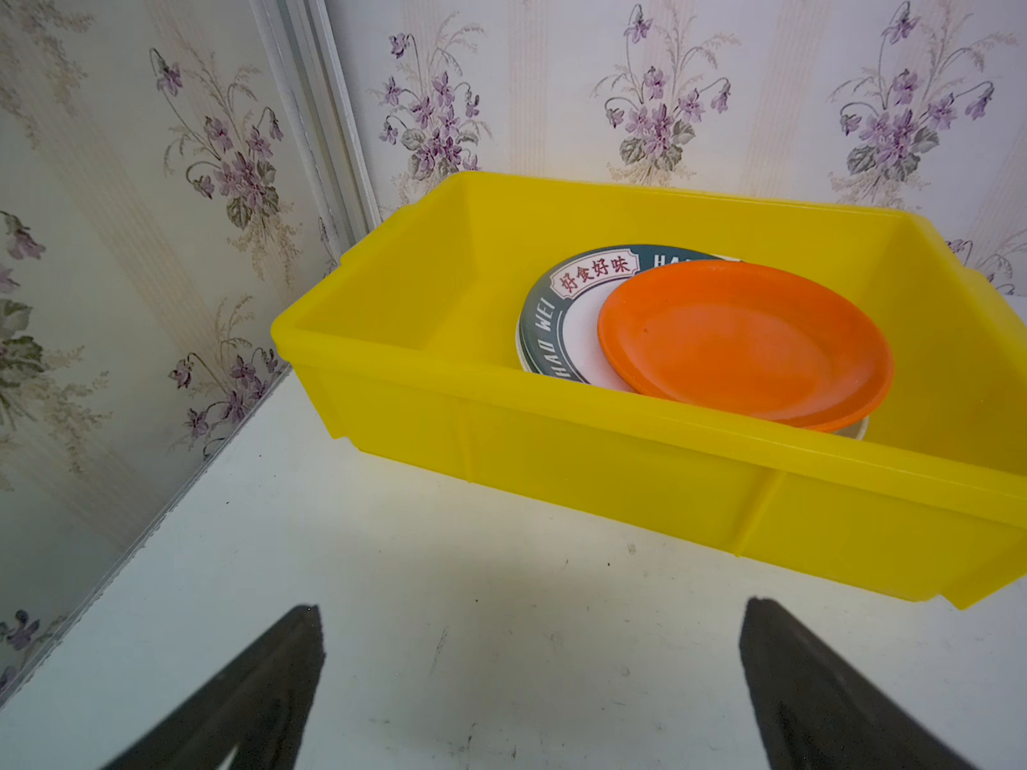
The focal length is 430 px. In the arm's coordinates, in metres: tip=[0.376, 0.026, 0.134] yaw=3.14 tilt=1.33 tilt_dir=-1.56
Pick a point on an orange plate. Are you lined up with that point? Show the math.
Orange plate: pixel (742, 338)
Where the gripper would land if it went straight down: (548, 765)
Offset right in the picture ~ 0.128 m
Offset up in the picture ~ 0.178 m
Picture right, in the arm's axes = (cos(yaw), sin(yaw)) = (cos(3.14), sin(3.14)) = (-1.000, 0.002)
Picture up, in the arm's axes = (-sin(yaw), cos(yaw)) = (-0.002, -1.000)
Move = offset right * picture right + offset up * picture up = 0.128 * (-1.000, 0.002) + 0.178 * (-0.002, -1.000) = (-0.128, -0.178) m
Target = tip + move = (0.376, 0.026) + (-0.128, -0.178) = (0.248, -0.152) m
Distance to move = sqrt((-0.128)**2 + (-0.178)**2) = 0.219 m
Lined up (within 0.02 m)? 0.219 >= 0.02, so no
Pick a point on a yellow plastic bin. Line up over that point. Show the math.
Yellow plastic bin: pixel (982, 479)
Where the gripper would land if it went straight down: (548, 765)
Offset right in the picture ~ 0.157 m
Offset up in the picture ~ 0.053 m
Picture right, in the arm's axes = (cos(yaw), sin(yaw)) = (cos(3.14), sin(3.14)) = (-1.000, 0.002)
Picture up, in the arm's axes = (-sin(yaw), cos(yaw)) = (-0.002, -1.000)
Move = offset right * picture right + offset up * picture up = 0.157 * (-1.000, 0.002) + 0.053 * (-0.002, -1.000) = (-0.157, -0.053) m
Target = tip + move = (0.376, 0.026) + (-0.157, -0.053) = (0.219, -0.027) m
Distance to move = sqrt((-0.157)**2 + (-0.053)**2) = 0.166 m
Lined up already (within 0.02 m)? 0.166 >= 0.02, so no
